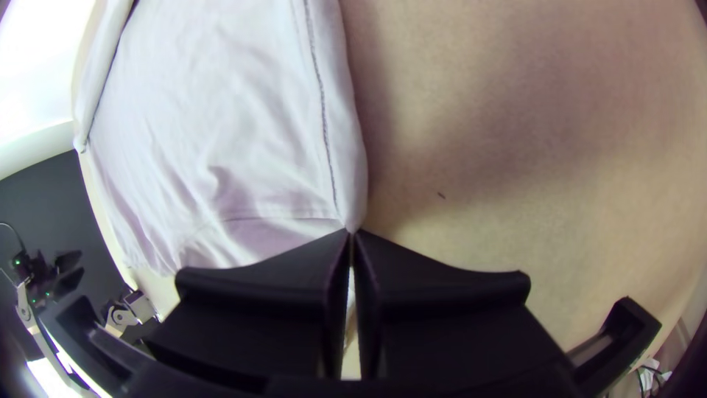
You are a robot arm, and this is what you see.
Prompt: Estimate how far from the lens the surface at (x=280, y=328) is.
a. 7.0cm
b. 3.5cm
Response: b

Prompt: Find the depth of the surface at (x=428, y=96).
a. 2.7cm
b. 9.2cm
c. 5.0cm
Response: b

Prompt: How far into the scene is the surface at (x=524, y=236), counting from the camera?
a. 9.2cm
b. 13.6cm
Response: a

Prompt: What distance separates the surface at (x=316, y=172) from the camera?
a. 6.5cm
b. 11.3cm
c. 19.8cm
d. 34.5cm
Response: b

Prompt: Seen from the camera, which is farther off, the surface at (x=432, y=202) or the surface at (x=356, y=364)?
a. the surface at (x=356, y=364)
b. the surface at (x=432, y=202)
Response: a

